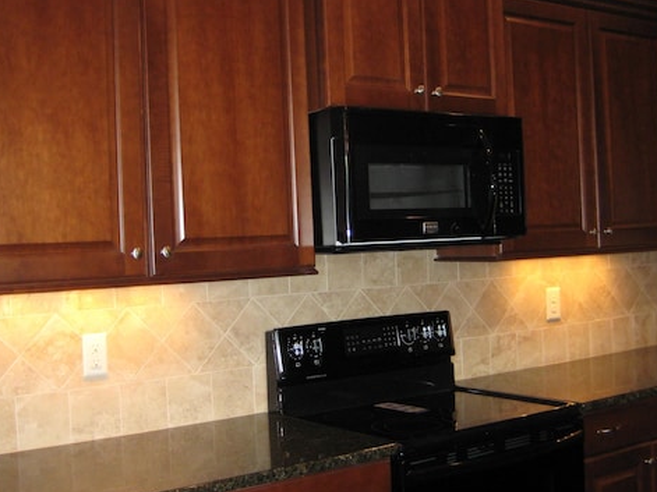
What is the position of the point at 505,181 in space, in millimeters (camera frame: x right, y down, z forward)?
(527, -191, 2562)

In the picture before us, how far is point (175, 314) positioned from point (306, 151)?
1.92ft

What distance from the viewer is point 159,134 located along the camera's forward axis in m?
2.02

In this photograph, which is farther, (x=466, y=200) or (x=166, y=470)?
(x=466, y=200)

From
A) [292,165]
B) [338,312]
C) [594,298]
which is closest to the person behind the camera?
[292,165]

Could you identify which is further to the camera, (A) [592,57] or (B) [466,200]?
(A) [592,57]

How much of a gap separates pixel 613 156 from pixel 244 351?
1.54m

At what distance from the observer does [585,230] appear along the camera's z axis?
3.00 m

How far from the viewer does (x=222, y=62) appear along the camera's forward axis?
2123 mm

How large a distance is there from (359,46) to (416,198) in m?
0.45

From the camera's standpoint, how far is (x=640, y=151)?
3203mm

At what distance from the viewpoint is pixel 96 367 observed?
2217 mm

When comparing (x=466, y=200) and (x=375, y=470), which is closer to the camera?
(x=375, y=470)

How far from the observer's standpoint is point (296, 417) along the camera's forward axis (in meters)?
2.47

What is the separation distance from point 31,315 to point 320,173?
0.83 metres

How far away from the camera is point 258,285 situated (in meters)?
2.52

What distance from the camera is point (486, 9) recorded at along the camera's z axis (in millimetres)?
2552

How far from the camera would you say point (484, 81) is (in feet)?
8.39

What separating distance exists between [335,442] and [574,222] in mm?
1323

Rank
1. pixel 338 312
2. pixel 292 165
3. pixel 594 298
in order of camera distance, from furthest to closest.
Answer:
pixel 594 298, pixel 338 312, pixel 292 165

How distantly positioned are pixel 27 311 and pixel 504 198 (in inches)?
54.7

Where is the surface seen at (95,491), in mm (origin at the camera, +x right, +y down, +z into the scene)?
(-479, 505, 1746)

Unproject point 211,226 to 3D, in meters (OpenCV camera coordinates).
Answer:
(-0.29, -0.05, 2.10)
